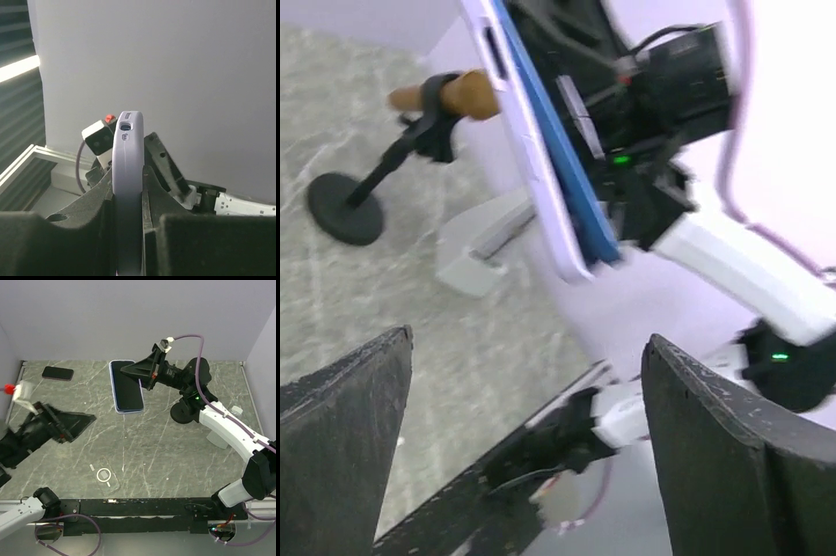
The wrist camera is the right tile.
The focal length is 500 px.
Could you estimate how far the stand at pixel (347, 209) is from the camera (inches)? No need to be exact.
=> 26 inches or so.
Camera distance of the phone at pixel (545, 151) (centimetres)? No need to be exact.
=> Roughly 20 centimetres from the viewpoint.
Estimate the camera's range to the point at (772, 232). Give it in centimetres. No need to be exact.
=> Maybe 79 centimetres.
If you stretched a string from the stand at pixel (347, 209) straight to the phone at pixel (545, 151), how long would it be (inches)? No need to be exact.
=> Around 21 inches.
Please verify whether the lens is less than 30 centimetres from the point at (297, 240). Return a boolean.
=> False
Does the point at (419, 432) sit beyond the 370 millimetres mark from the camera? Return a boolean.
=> True
